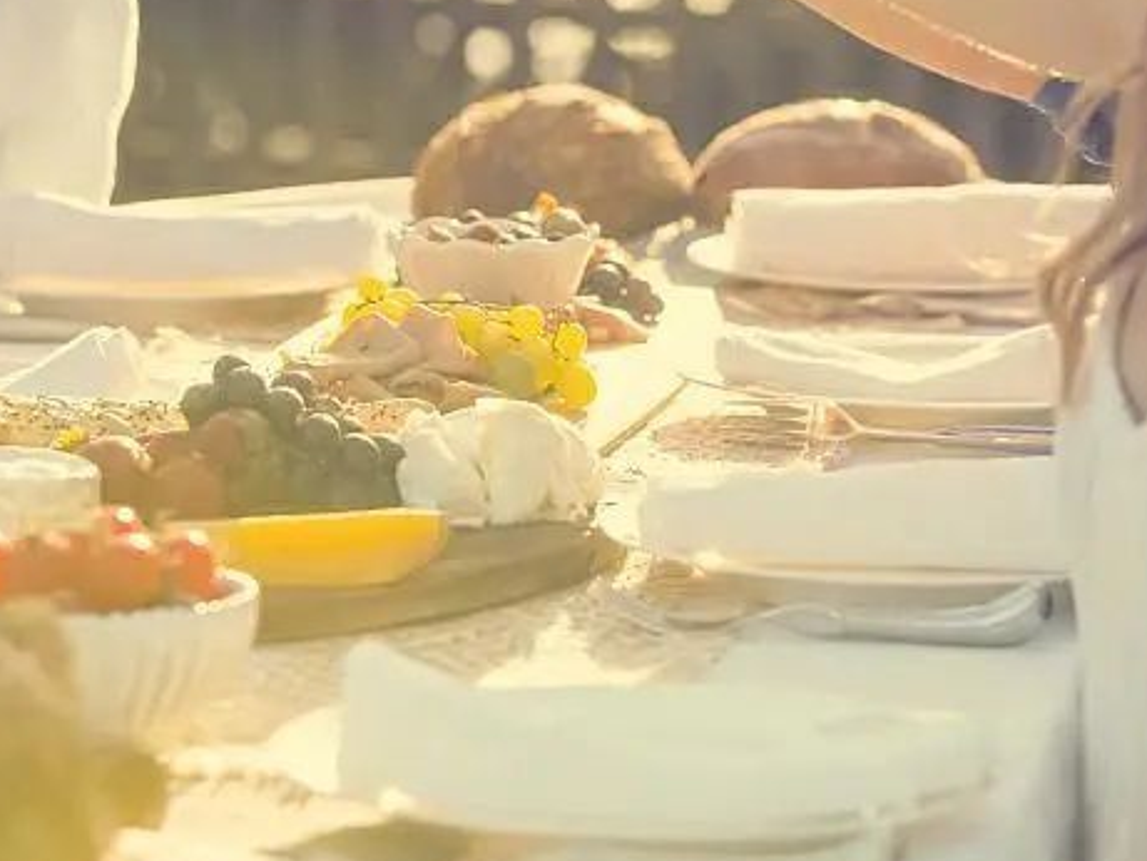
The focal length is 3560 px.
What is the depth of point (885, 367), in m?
2.869
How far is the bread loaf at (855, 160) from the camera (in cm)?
414.5
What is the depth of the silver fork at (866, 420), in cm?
284.4
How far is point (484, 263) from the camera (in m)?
3.334
